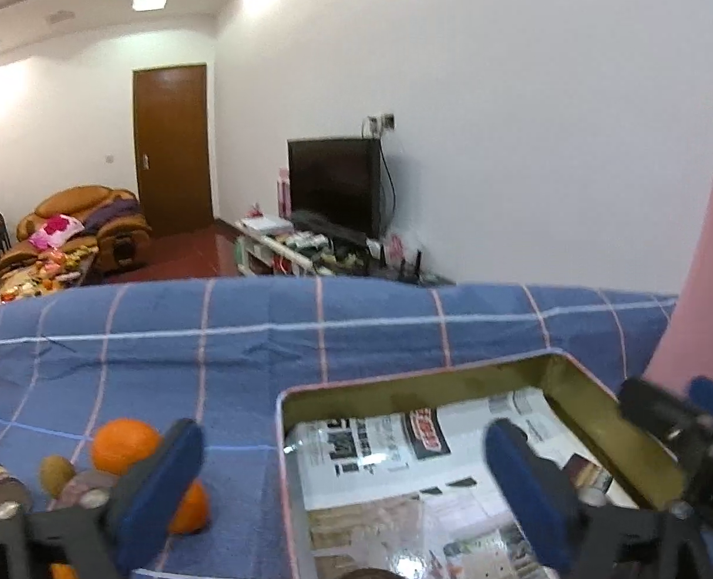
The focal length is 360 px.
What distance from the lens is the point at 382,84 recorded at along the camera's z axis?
1.476m

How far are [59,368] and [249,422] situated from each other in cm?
18.9

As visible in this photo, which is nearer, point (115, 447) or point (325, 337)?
point (115, 447)

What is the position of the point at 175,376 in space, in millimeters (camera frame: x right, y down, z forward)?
(-133, 62, 234)

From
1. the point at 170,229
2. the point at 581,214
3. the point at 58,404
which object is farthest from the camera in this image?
the point at 170,229

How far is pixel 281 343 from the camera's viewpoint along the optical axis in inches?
9.83

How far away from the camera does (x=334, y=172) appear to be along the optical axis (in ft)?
5.442

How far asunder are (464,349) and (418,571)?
16.1 centimetres

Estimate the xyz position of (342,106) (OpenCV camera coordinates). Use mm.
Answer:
(-68, -982, 1752)

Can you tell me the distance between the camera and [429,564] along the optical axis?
132 millimetres

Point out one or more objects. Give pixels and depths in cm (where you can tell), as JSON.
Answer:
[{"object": "kiwi", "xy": [56, 474], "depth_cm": 13.5}, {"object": "small jar", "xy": [3, 488]}, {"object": "dull purple fruit", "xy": [86, 488]}, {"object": "pink-rimmed tin", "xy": [641, 450]}]

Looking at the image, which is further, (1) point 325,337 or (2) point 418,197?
(2) point 418,197

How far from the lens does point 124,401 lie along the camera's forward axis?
0.715 feet

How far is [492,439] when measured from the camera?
0.101 m

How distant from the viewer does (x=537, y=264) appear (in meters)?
1.076

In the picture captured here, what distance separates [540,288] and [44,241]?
349.0cm

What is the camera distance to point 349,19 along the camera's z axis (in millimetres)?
1524

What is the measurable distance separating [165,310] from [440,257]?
1.277 meters
